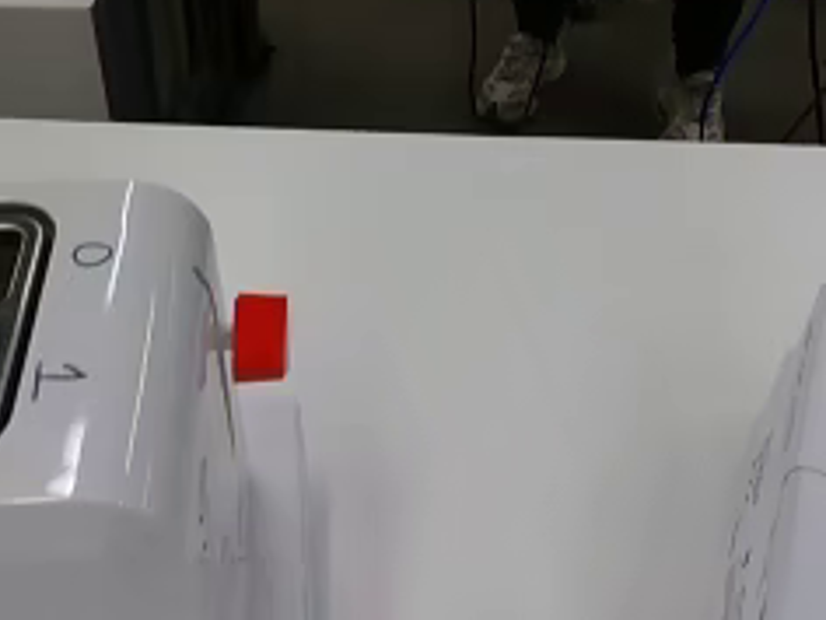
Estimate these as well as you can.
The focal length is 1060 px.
The red lever: how long?
A. 2.6 centimetres
B. 1.3 centimetres
A
Camera distance of the red lever?
A. 33.1 centimetres
B. 104.6 centimetres
C. 58.8 centimetres
A
Edge to edge, how wide is the red lever?
A. 1.6 centimetres
B. 2.7 centimetres
A
